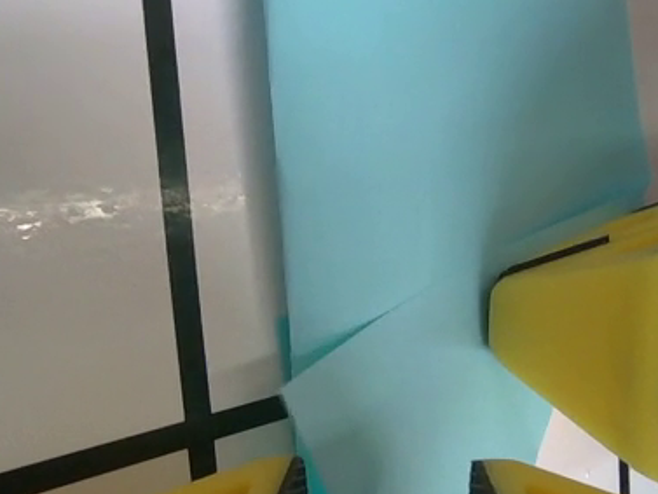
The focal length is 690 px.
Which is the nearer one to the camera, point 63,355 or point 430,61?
point 63,355

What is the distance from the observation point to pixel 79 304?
0.090 meters

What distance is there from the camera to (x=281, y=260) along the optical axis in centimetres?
10.6

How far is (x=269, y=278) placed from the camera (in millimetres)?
105

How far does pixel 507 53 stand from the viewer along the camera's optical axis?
0.129 m

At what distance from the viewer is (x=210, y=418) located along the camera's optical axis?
0.101 meters

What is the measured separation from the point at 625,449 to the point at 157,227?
7.6 cm

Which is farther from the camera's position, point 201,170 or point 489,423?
point 489,423

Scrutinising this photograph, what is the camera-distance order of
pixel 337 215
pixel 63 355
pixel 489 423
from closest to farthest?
pixel 63 355 < pixel 337 215 < pixel 489 423

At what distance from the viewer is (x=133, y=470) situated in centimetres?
9.5

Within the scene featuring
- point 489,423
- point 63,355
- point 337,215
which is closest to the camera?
point 63,355

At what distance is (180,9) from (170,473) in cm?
6.4

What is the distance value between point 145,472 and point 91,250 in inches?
1.23

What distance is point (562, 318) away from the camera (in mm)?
111

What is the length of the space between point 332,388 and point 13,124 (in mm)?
60

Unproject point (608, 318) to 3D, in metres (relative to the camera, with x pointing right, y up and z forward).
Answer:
(0.043, -0.011, 0.102)

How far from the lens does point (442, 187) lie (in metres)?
0.122

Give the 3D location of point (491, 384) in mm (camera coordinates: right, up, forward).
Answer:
(31, -26, 131)

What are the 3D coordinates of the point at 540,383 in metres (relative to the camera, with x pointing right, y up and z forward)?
(0.036, -0.023, 0.116)

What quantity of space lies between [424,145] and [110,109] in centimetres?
5.3

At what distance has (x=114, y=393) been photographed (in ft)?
0.306

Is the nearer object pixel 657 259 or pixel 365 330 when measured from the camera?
pixel 657 259
